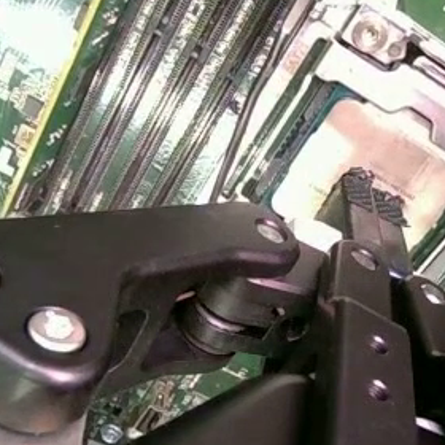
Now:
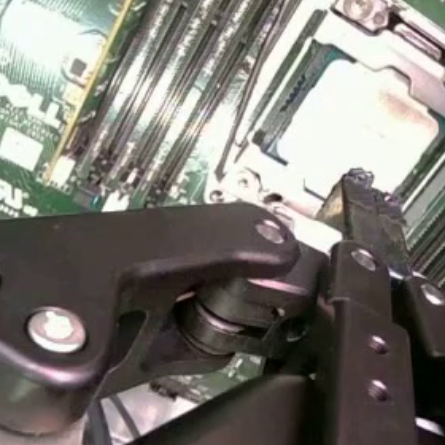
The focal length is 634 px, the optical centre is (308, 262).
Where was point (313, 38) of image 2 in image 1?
[315, 74]
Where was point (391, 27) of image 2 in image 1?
[410, 61]
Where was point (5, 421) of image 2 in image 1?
on the gripper
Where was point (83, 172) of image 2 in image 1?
hidden
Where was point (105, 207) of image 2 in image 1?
hidden
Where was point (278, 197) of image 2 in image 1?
hidden
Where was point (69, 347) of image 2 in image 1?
on the gripper
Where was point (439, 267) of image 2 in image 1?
out of view
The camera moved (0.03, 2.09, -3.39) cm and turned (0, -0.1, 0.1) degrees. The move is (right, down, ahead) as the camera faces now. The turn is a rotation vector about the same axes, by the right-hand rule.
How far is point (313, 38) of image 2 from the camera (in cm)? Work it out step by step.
Same point in image 1: (315, 74)
Lens distortion: small
With the camera's turn undone = (315, 74) rotated by (0, 0.1, -0.1) degrees = (316, 74)
Shift in y = 74 - 38 = 36 px
Pixels from centre = 74 - 262 = -188 px
Depth = (focal length * move down - pixels from centre * move ahead) / shift = (634 * 2.09 - (-188) * (-3.39)) / 36 = (1325.06 - 637.32) / 36 = 687.74 / 36 = 19.1 cm
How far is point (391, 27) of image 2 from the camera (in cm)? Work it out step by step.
Same point in image 1: (410, 61)
Lens distortion: small
With the camera's turn undone = (410, 61) rotated by (0, 0.1, -0.1) degrees = (411, 61)
Shift in y = 61 - 27 = 34 px
Pixels from centre = 61 - 262 = -201 px
Depth = (focal length * move down - pixels from centre * move ahead) / shift = (634 * 2.09 - (-201) * (-3.39)) / 34 = (1325.06 - 681.39) / 34 = 643.67 / 34 = 18.9 cm
